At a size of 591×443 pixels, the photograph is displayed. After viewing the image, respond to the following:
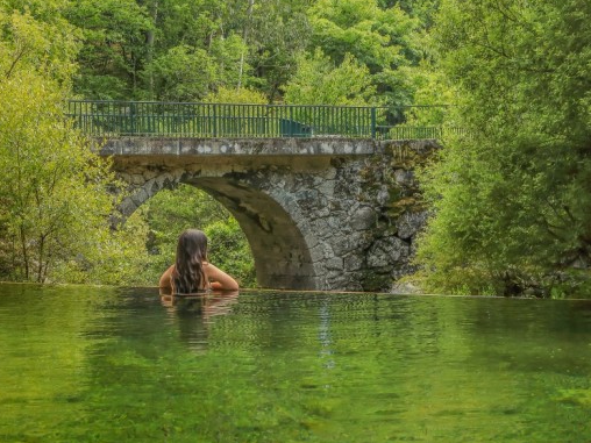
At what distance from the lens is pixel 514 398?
5074 mm

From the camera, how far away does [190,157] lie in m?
21.9

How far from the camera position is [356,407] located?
4780mm

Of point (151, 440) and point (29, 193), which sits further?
point (29, 193)

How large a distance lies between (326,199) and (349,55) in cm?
1785

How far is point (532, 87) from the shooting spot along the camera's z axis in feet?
51.3

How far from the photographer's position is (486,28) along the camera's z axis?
55.9ft

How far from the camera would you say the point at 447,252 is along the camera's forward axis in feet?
63.4

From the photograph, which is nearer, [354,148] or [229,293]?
[229,293]

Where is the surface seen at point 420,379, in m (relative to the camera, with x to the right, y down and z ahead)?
(0.68, 0.86, 5.53)

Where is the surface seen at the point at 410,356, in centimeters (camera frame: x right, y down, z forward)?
(71, 84, 633)

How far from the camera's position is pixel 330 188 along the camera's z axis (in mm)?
24830

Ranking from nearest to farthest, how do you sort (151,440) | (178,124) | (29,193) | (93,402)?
(151,440) → (93,402) → (29,193) → (178,124)

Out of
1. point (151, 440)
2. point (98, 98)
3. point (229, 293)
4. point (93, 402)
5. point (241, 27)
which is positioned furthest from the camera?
point (241, 27)

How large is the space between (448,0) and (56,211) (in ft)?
25.0

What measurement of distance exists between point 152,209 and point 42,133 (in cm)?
1866

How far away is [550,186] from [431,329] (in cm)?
882

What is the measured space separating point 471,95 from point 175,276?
357 inches

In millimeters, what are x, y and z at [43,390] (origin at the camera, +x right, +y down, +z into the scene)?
(-1315, 881, 5251)

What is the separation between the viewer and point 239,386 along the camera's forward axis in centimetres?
525

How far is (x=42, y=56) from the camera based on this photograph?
71.1 feet

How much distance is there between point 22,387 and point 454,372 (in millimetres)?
2379
